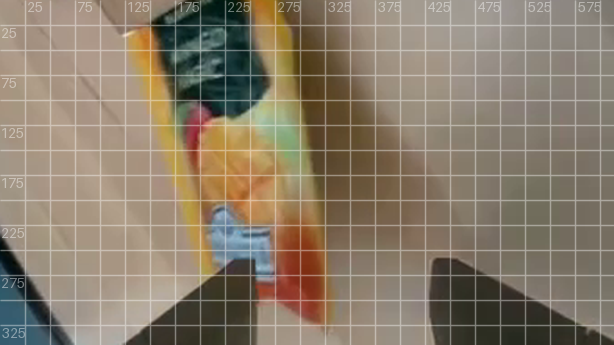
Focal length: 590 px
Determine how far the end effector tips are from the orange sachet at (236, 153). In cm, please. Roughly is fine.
About 4 centimeters.
